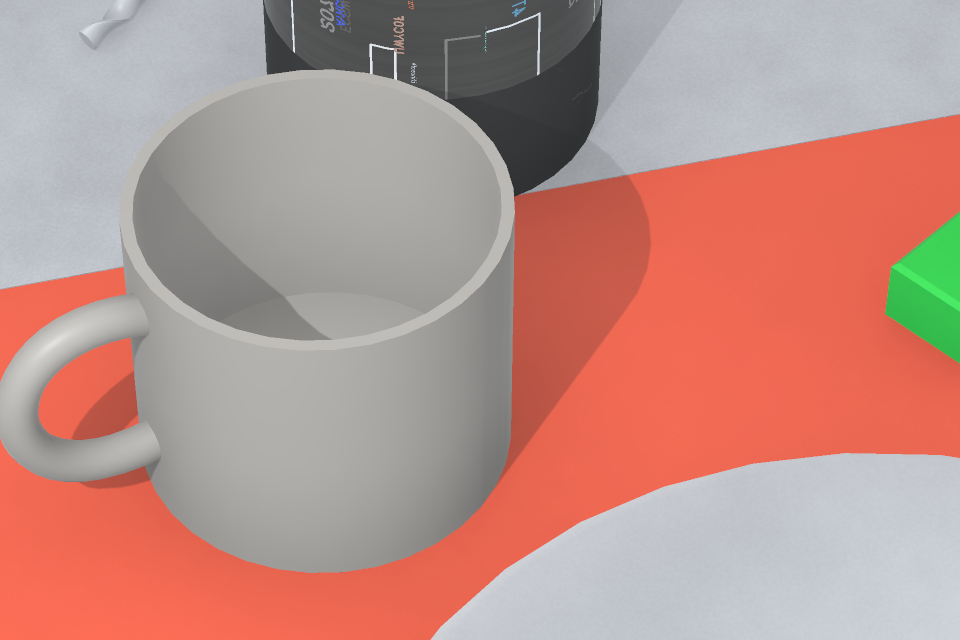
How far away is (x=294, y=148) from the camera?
861mm

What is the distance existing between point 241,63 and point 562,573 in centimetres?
20.8

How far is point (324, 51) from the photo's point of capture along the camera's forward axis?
2.935 feet

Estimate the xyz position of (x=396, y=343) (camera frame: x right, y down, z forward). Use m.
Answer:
(-0.018, 0.005, 0.790)

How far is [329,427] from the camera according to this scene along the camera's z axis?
80.5 centimetres

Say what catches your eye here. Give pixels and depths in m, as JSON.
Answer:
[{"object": "mug", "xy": [302, 258], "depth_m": 0.889}]

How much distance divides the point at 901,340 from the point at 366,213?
0.453 feet

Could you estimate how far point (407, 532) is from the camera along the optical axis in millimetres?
839

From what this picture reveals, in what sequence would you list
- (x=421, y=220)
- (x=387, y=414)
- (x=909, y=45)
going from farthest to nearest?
(x=909, y=45) > (x=421, y=220) > (x=387, y=414)

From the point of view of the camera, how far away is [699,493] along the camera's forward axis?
0.834m

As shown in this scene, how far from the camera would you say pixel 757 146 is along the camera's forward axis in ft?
3.086

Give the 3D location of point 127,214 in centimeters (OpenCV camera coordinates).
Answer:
(-8.0, -2.4, 81.4)

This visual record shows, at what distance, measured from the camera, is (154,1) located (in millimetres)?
978

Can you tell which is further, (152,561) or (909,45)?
(909,45)

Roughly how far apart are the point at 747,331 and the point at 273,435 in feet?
0.478

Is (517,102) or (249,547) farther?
(517,102)

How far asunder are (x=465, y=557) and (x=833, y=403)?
103 millimetres

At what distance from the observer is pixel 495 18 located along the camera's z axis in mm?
878
